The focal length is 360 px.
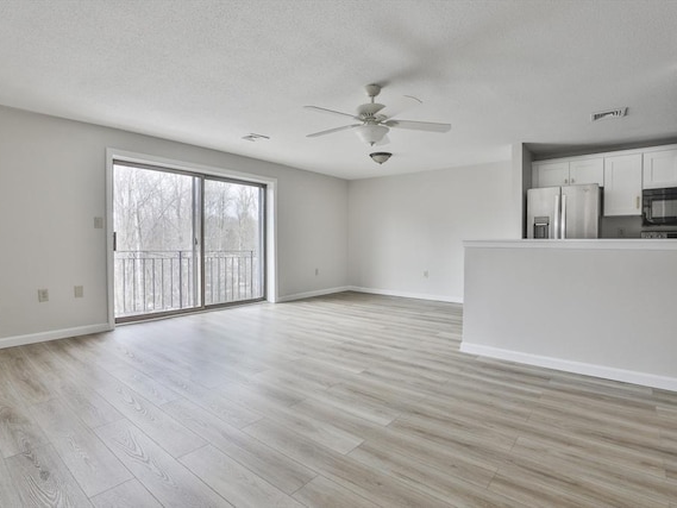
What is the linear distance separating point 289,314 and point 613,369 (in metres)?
3.67

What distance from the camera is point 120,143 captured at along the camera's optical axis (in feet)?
13.9

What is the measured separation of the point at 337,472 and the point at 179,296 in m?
4.24

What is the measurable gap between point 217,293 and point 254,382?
3230 millimetres

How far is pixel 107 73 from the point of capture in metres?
2.77

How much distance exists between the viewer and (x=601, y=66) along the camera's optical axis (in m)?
2.71

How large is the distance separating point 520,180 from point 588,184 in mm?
797

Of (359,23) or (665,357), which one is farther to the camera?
(665,357)

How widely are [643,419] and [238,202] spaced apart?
533 cm

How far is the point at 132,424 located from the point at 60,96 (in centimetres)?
300

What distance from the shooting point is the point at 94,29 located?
2206 millimetres

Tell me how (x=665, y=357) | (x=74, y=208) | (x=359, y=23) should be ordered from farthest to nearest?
(x=74, y=208) → (x=665, y=357) → (x=359, y=23)

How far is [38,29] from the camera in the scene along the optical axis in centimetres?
220

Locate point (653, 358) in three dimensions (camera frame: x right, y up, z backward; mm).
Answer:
(2326, -773, -2674)

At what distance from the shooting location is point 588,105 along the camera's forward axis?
3485 millimetres

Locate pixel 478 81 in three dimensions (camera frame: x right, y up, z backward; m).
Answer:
(1.15, 1.42, -2.96)

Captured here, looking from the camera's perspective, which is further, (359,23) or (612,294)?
(612,294)

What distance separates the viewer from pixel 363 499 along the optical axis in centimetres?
146

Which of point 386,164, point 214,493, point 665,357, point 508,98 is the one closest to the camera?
point 214,493

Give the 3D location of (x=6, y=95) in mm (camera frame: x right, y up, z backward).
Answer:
(-3000, 1429, -3197)

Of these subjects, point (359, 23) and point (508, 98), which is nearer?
point (359, 23)

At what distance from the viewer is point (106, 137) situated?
4.12 meters

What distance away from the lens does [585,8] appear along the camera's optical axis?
2.04m
